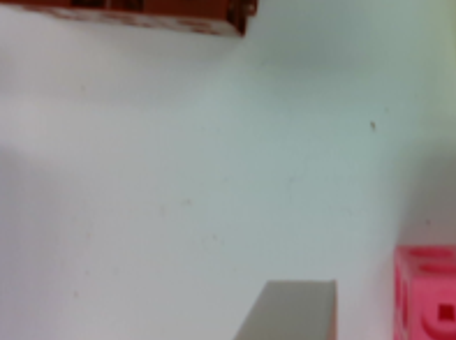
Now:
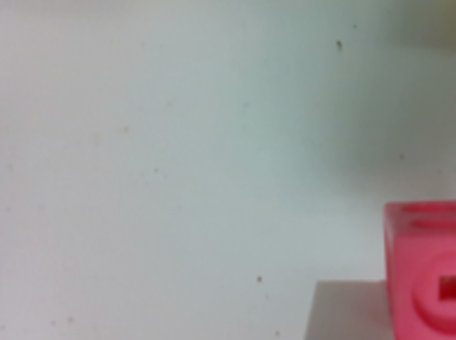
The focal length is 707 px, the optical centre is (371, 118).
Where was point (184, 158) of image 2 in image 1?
[238, 226]
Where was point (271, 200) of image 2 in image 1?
[315, 262]
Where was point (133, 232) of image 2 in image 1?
[195, 291]
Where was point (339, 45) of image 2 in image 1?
[372, 125]
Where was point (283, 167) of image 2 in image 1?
[324, 233]
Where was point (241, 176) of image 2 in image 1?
[288, 242]
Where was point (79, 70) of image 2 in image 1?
[148, 151]
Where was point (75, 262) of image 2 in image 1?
[146, 317]
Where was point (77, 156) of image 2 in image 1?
[147, 225]
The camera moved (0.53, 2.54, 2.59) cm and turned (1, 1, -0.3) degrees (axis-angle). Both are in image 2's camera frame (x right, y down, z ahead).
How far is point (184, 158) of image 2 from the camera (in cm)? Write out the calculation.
Match in image 1: (238, 226)
Lens distortion: small
Without the rotation = (238, 226) rotated by (-1, -1, 0.3) degrees = (224, 238)
Parallax in y = 238 - 158 = 80 px
Pixels from centre = 238 - 118 = 120 px
Depth = (focal length * move down - pixels from centre * move ahead) / parallax = (707 * 2.54 - 120 * 2.59) / 80 = (1795.78 - 310.8) / 80 = 1484.98 / 80 = 18.6 cm
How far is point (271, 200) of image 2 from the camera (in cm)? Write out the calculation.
Match in image 1: (315, 262)
Lens distortion: small
Without the rotation = (315, 262) rotated by (-1, -1, 0.3) degrees = (302, 275)
Parallax in y = 275 - 200 = 75 px
Pixels from centre = 275 - 118 = 157 px
Depth = (focal length * move down - pixels from centre * move ahead) / parallax = (707 * 2.54 - 157 * 2.59) / 75 = (1795.78 - 406.63) / 75 = 1389.15 / 75 = 18.5 cm
